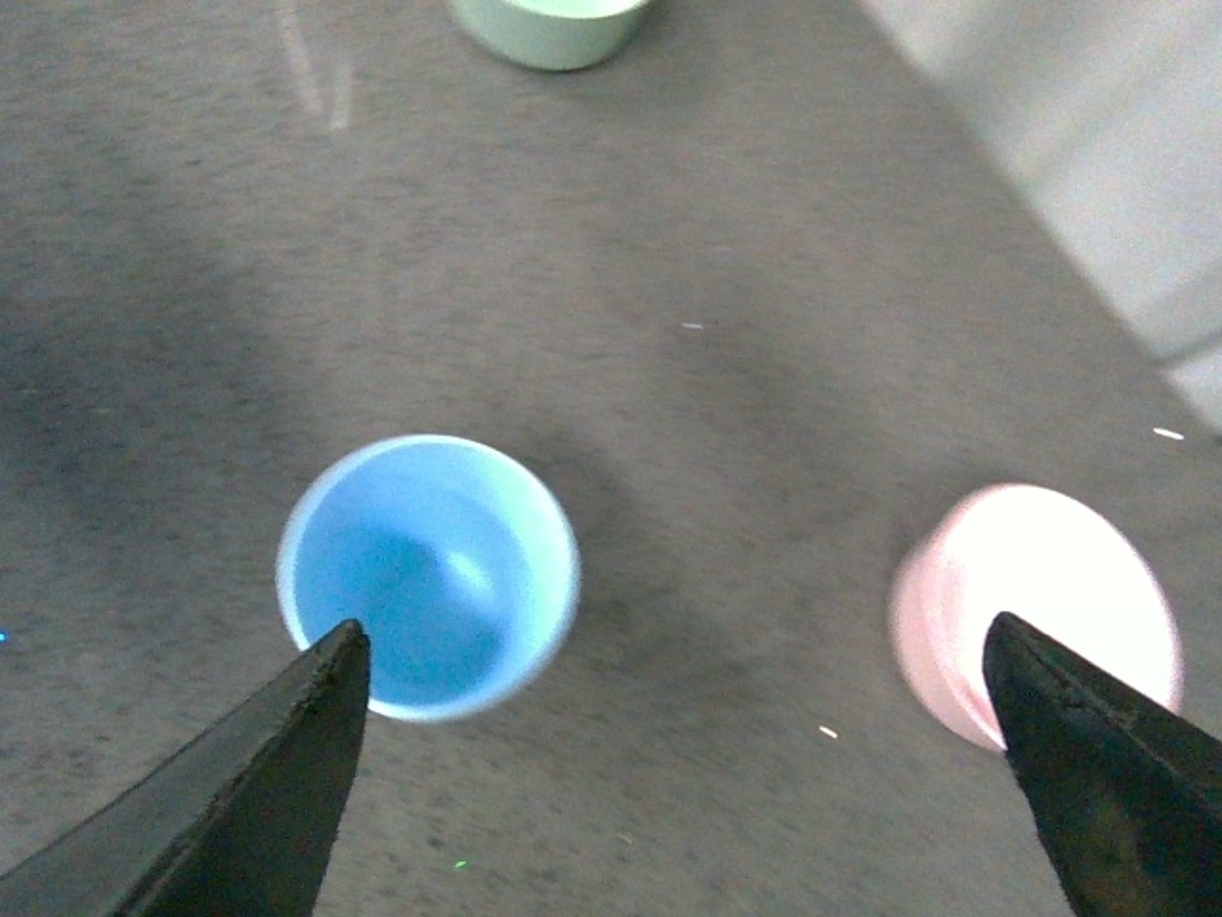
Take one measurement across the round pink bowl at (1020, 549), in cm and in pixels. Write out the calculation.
True size: about 12.2 cm
Opposite edges: (892, 641), (1157, 582)
Size in the image = sqrt((1157 - 892)^2 + (641 - 582)^2) = 271 px
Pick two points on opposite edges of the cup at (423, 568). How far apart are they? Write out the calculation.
True size: about 8.4 cm
Opposite edges: (318, 479), (543, 669)
Size in the image = sqrt((543 - 318)^2 + (669 - 479)^2) = 294 px
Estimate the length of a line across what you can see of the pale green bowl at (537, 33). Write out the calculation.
True size: about 8.5 cm
Opposite edges: (470, 35), (631, 35)
Size in the image = 631 - 470 = 161 px
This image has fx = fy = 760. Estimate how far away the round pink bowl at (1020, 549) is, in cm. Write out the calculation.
Distance from the camera = focal length * true size / size in the image = 760 * 12.2 / 271 = 34.2 cm
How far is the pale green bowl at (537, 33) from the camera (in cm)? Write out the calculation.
Distance from the camera = focal length * true size / size in the image = 760 * 8.5 / 161 = 40.1 cm
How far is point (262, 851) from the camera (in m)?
0.074
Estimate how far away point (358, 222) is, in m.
0.342
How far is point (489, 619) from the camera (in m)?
0.277
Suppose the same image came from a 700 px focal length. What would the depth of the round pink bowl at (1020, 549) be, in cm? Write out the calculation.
Distance from the camera = focal length * true size / size in the image = 700 * 12.2 / 271 = 31.5 cm
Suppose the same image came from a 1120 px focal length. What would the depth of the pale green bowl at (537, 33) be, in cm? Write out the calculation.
Distance from the camera = focal length * true size / size in the image = 1120 * 8.5 / 161 = 59.1 cm
